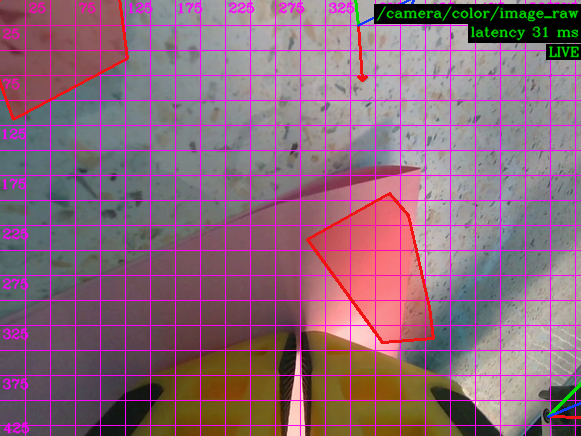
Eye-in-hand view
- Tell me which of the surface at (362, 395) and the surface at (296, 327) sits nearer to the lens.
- Between the surface at (362, 395) and the surface at (296, 327), the one that comes first in depth is the surface at (362, 395).
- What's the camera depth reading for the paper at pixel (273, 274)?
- Measured from the camera, the paper at pixel (273, 274) is 7.9 centimeters away.
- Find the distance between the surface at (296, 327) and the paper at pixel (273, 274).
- The vector from the surface at (296, 327) to the paper at pixel (273, 274) has a length of 2.0 centimeters.
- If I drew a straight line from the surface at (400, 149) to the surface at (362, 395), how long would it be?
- The Euclidean distance from the surface at (400, 149) to the surface at (362, 395) measures 5.7 centimeters.
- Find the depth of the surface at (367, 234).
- The distance from the camera to the surface at (367, 234) is 9.3 centimeters.
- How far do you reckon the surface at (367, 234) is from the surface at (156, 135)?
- The segment joining the surface at (367, 234) and the surface at (156, 135) has a length of 5.9 centimeters.
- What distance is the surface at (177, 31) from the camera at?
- The camera is separated from the surface at (177, 31) by 5.1 centimeters.
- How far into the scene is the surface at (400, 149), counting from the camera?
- The surface at (400, 149) sits 8.9 centimeters from the camera.
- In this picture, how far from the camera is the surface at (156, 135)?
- Seen from the camera, the surface at (156, 135) lies at a depth of 5.4 centimeters.
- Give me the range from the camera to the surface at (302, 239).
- From the lens, the surface at (302, 239) is about 8.0 centimeters away.
